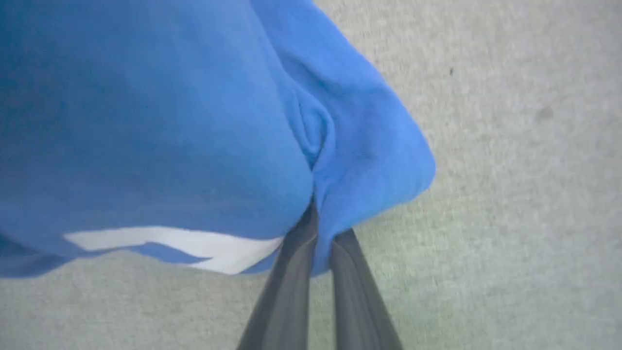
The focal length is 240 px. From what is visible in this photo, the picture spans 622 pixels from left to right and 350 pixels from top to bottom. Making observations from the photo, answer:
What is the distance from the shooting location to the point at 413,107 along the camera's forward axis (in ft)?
0.336

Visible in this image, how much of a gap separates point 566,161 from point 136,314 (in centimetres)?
21.0

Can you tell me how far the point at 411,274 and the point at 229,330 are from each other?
0.288 feet

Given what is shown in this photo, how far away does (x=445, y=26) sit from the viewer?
0.342 ft

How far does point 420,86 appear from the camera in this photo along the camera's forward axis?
4.05 inches

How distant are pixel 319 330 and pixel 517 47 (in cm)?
15.1

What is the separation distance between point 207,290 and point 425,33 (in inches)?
6.09

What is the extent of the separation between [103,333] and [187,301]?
5.4cm

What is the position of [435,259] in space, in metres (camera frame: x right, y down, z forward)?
(0.053, 0.036, 0.101)

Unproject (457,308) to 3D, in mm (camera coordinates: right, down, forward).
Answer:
(63, 58, 100)

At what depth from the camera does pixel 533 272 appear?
0.097m

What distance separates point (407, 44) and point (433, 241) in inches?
3.43

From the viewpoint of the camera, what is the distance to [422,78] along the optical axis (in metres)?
0.103

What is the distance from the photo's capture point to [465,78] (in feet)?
0.332

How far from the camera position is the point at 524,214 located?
0.097 m

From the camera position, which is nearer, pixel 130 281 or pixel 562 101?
pixel 562 101

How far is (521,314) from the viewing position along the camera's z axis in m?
0.097

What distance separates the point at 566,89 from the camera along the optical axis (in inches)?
3.79

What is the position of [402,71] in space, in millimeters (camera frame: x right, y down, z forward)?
(40, -45, 104)
